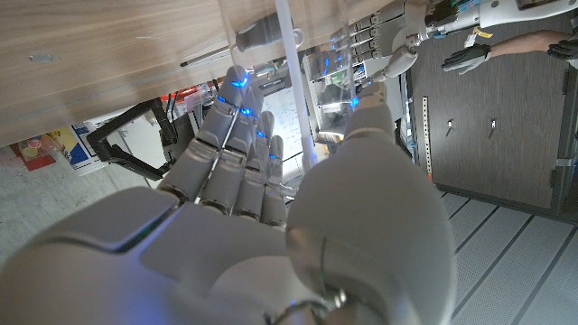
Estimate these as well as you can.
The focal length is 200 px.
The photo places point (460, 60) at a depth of 1.12m.
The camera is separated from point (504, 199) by 1.66m.
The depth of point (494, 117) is 1.54m.
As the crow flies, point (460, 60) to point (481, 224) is 1.26m.
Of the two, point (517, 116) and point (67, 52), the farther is point (517, 116).
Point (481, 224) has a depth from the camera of 1.62m.
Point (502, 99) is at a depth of 1.47m.
